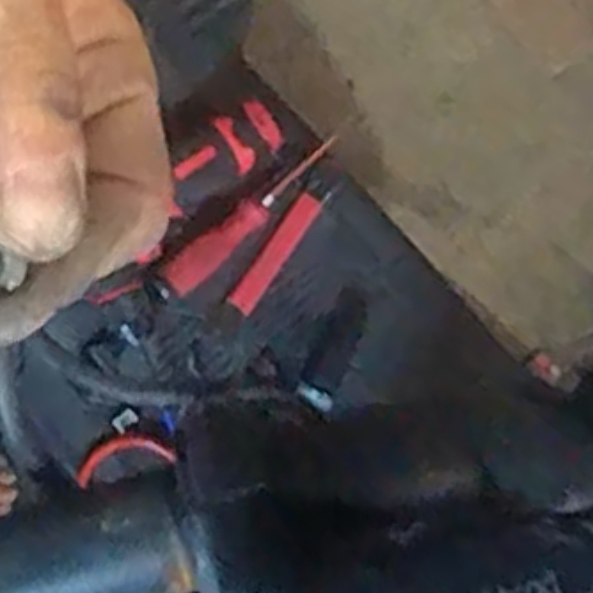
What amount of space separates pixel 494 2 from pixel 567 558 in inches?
51.41

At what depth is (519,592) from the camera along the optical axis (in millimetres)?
173

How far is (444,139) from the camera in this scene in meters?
1.327

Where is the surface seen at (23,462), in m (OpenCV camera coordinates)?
(-0.051, 0.031, 0.212)

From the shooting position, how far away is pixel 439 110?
4.396 ft

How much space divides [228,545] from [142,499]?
0.79 inches

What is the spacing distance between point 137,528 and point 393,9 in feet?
4.080

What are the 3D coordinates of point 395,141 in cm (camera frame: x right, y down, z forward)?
(11.5, -18.2, 131.8)

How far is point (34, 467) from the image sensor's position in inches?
8.40

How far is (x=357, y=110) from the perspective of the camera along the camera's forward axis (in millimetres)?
1325

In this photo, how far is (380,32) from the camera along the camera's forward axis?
4.450 feet

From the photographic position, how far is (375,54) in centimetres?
134.6

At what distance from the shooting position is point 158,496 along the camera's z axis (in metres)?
0.201

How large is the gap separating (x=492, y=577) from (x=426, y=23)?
4.142 feet

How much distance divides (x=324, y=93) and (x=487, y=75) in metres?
0.203

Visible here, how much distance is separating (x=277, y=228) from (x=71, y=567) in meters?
0.724

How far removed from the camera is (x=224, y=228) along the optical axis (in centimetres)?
88.4

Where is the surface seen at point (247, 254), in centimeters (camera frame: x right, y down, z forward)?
(-4.0, -3.4, 90.7)
